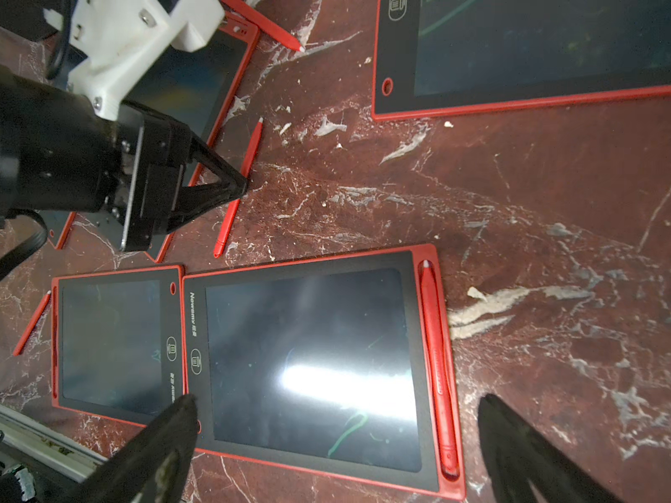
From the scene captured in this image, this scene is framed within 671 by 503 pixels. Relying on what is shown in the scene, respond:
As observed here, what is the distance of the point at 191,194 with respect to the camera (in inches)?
7.88

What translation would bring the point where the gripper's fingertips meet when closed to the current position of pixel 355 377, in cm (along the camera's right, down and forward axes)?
(1.3, 3.2, 10.1)

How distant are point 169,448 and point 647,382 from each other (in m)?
0.21

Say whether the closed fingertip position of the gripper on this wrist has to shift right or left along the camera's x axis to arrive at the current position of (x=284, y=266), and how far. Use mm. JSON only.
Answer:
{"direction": "left", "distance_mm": 41}

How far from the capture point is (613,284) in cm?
14.8

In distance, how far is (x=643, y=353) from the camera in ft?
0.47

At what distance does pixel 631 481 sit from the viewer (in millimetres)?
144

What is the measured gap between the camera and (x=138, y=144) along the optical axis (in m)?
0.13

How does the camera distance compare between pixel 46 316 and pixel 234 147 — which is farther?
pixel 46 316

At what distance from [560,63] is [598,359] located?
15.1 cm

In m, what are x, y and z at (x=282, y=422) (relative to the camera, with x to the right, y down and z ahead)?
(-0.041, 0.122, 0.218)

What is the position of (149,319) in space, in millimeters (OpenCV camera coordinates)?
(-183, 62, 278)

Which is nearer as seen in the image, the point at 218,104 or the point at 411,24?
the point at 411,24

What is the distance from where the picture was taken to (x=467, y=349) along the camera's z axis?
173 mm

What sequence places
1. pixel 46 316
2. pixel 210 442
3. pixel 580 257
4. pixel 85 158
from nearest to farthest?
pixel 85 158
pixel 580 257
pixel 210 442
pixel 46 316

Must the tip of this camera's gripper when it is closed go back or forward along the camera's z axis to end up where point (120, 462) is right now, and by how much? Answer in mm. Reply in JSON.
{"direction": "back", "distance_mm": 29}

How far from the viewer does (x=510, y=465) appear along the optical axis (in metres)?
0.08

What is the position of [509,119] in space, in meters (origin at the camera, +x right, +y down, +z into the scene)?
(0.104, -0.073, 0.168)

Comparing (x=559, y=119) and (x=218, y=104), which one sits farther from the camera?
(x=218, y=104)

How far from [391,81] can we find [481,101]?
0.06 m

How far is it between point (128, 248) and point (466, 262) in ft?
0.62

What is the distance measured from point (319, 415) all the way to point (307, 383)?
22 millimetres

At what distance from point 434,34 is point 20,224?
0.55m

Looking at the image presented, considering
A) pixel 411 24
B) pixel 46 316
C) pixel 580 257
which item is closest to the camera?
pixel 580 257

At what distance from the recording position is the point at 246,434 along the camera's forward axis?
23.0 centimetres

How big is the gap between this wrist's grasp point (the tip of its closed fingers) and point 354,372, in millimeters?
106

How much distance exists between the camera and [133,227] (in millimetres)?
140
